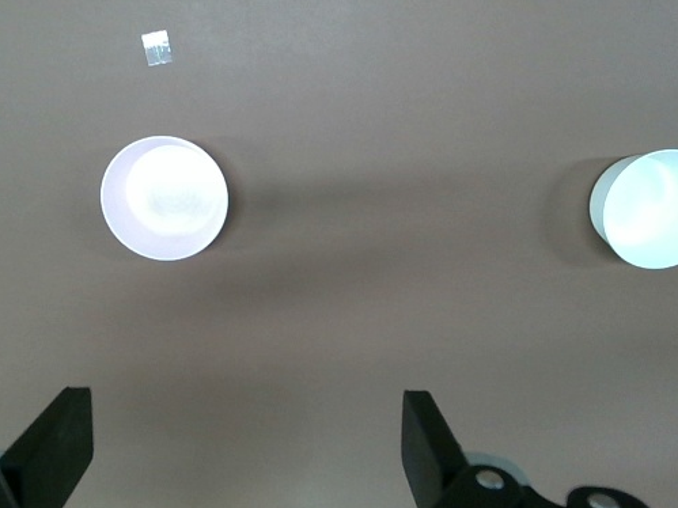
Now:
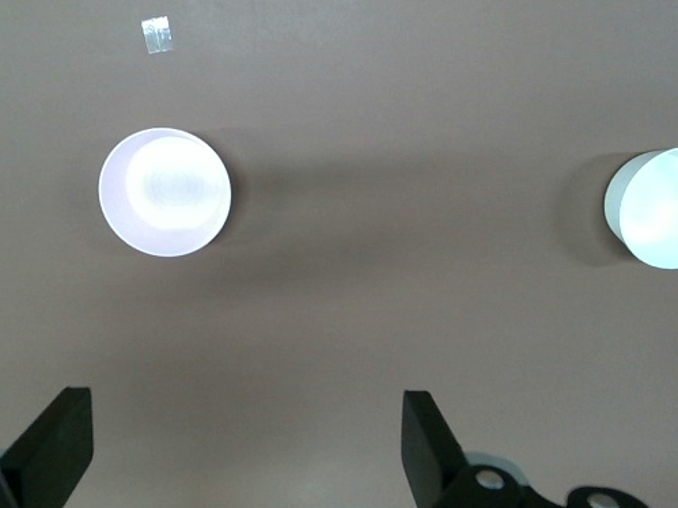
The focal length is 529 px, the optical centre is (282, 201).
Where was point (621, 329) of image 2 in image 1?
[611, 330]
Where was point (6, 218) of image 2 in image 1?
[11, 224]
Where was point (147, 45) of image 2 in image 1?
[147, 58]
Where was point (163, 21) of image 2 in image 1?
[162, 34]
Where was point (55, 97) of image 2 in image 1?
[59, 107]
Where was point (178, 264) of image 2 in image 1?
[178, 267]
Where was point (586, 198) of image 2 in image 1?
[572, 202]
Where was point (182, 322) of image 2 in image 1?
[182, 325]
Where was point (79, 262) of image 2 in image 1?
[81, 267]
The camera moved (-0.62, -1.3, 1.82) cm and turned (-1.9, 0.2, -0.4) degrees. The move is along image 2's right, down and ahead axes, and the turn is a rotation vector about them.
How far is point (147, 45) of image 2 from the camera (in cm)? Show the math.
Match in image 1: (147, 58)
Lens distortion: small
Without the rotation = (147, 58) rotated by (1.9, -0.2, 0.4) degrees = (145, 38)
Shift in y = 38 - 45 = -7 px, too small to triangulate
Depth by eye ≈ 48.2 cm
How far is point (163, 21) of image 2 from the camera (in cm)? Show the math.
Match in image 1: (162, 34)
Lens distortion: small
Without the rotation = (162, 34) rotated by (1.9, -0.2, 0.4) degrees = (160, 14)
Shift in y = 14 - 21 = -7 px, too small to triangulate
Depth by eye ≈ 47.7 cm
